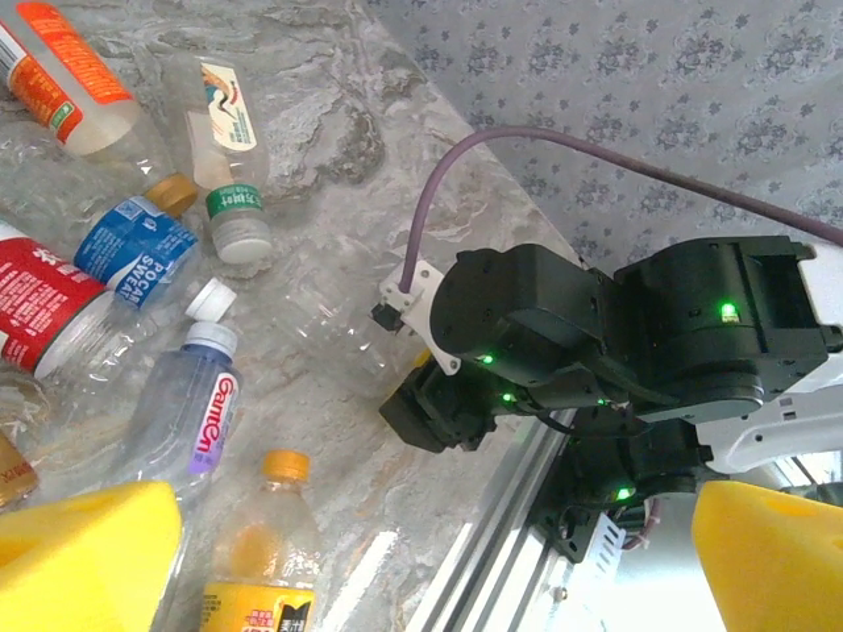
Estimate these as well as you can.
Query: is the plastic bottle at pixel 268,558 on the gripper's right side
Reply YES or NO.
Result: NO
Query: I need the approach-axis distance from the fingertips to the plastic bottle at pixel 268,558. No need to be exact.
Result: 0.14 m
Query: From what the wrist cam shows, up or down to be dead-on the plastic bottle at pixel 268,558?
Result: Down
